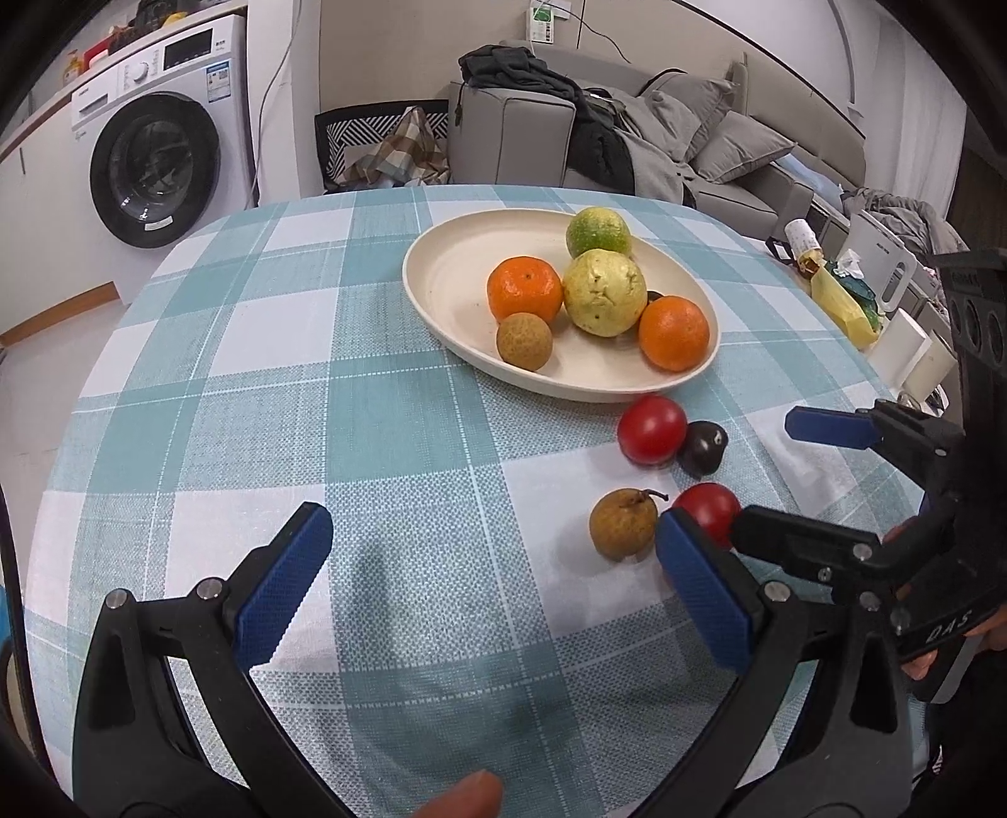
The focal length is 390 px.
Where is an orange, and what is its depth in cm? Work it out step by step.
Position in the image: (522, 285)
Edges: (486, 288), (562, 289)
Apparent span = √((562 − 486)² + (289 − 288)²) = 76 px
Real span ≈ 4.0 cm
Depth = focal length × real span / apparent span = 390 × 4.0 / 76 = 20.5 cm
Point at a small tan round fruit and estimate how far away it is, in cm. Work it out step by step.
Position in the image: (522, 336)
Edges: (496, 333), (552, 347)
Apparent span = √((552 − 496)² + (347 − 333)²) = 58 px
Real span ≈ 2.7 cm
Depth = focal length × real span / apparent span = 390 × 2.7 / 58 = 18.2 cm
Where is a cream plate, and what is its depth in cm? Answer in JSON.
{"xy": [449, 265], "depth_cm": 24.8}
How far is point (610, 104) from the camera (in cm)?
87.6
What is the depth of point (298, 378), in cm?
18.2
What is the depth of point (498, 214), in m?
0.277
